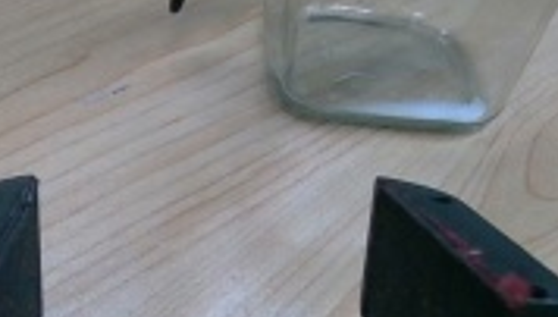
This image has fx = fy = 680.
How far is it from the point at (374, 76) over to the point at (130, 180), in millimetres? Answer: 75 millimetres.
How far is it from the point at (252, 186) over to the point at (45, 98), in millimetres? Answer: 69 millimetres.
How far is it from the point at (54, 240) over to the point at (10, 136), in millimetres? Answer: 41 millimetres.
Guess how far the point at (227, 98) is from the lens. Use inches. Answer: 8.5 inches.
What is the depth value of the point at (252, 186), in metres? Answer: 0.188 metres.
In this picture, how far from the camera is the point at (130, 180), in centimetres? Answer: 18.0 centimetres.
